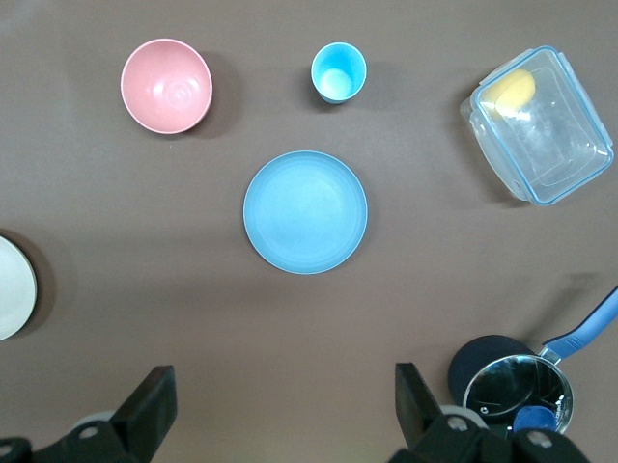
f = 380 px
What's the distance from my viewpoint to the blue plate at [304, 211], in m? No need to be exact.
0.62 m, roughly.
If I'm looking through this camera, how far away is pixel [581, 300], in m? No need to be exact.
It's roughly 0.64 m from the lens.
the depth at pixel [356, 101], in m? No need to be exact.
Approximately 0.60 m.
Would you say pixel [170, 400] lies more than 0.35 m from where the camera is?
No.
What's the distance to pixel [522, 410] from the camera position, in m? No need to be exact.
It's 0.60 m away.
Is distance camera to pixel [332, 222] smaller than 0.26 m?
No.
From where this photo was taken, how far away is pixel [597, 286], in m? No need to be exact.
It's 0.63 m away.
